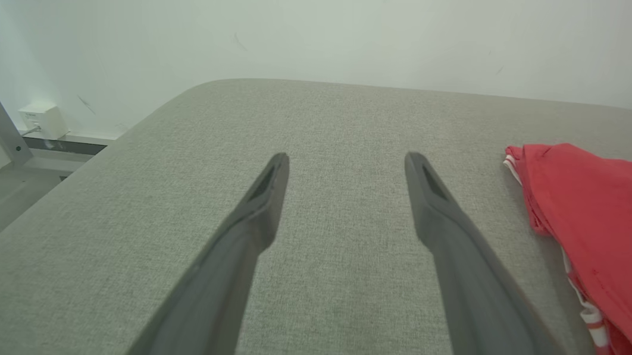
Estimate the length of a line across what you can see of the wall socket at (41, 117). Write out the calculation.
Actual span ≈ 11.3 cm
Endpoints: (35, 103), (52, 139)
Span in the image = √((52 - 35)² + (139 - 103)²) = 40 px
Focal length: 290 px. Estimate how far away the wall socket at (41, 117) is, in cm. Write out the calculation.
Depth = focal length × actual span / span in the image = 290 × 11.3 / 40 = 81.9 cm
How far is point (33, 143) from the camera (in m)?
0.797
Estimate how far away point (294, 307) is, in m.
0.188
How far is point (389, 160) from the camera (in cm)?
29.9
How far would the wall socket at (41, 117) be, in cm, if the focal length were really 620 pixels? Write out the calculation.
Depth = focal length × actual span / span in the image = 620 × 11.3 / 40 = 175.2 cm
